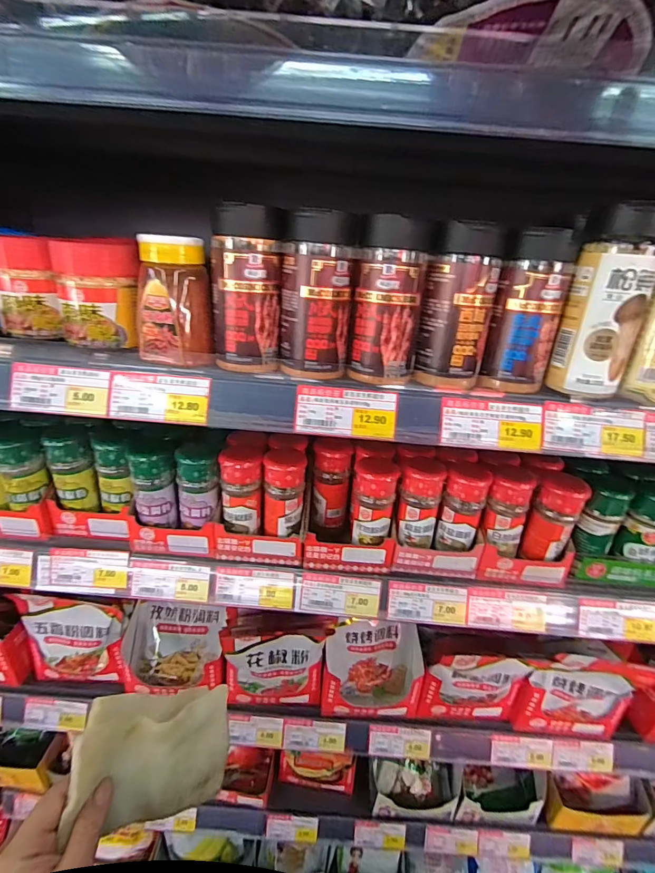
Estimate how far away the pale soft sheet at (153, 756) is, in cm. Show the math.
Endpoints: (70, 765), (225, 765)
Real size ~ 12.8 cm
Apparent size = 225 - 70 = 155 px
Focal length ~ 420 px
Depth = focal length * real size / apparent size = 420 * 12.8 / 155 = 34.7 cm
